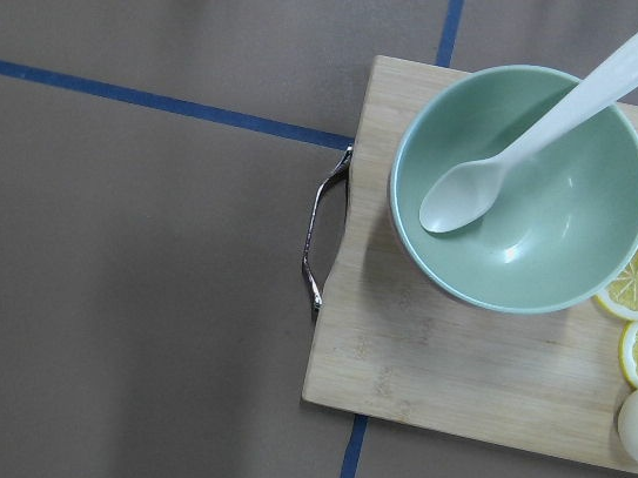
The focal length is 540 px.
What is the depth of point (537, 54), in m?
0.379
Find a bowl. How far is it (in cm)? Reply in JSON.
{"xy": [532, 223], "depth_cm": 33.9}
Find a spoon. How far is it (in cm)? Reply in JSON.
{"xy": [474, 194], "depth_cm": 32.7}
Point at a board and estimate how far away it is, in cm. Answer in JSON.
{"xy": [438, 351], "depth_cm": 36.0}
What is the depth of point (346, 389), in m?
0.360
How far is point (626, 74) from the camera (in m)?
0.272
